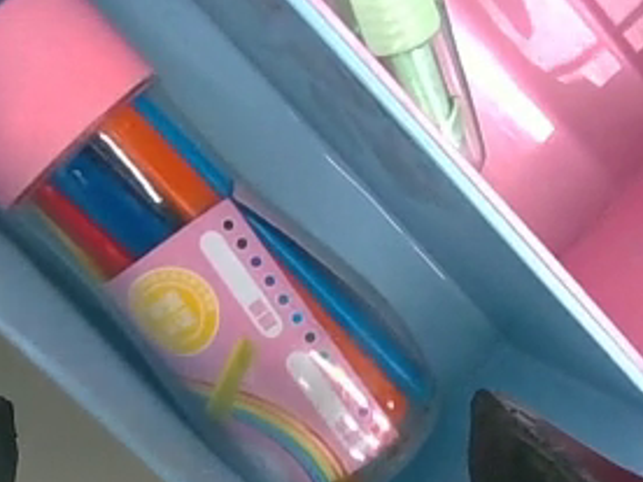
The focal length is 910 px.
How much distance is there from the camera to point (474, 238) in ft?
0.599

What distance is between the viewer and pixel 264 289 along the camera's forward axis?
0.593 feet

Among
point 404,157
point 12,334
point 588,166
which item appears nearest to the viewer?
point 12,334

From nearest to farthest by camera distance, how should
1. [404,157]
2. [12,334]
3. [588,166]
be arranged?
[12,334] < [404,157] < [588,166]

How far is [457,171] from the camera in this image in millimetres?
161

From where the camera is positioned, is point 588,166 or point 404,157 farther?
point 588,166

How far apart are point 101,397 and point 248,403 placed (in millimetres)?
34

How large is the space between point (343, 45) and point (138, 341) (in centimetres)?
7.5

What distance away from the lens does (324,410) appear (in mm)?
181

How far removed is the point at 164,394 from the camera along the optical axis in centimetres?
19.6

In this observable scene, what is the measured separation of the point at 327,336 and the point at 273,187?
2.11 inches

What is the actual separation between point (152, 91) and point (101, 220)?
0.118ft

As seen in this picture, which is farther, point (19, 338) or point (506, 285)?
point (506, 285)

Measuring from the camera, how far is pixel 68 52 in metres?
0.171

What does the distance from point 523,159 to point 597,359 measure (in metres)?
0.073

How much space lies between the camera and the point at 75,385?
15.3 cm

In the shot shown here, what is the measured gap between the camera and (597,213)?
9.64 inches

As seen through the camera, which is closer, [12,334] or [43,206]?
[12,334]

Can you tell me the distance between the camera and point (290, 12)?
0.156 m

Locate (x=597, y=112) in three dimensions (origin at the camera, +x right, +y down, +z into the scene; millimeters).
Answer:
(70, -32, 242)

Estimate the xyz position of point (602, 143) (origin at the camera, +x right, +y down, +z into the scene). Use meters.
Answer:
(0.071, -0.025, 0.244)

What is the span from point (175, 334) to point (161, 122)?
0.141 ft

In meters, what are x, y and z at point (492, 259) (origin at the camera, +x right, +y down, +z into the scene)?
(0.033, 0.004, 0.184)
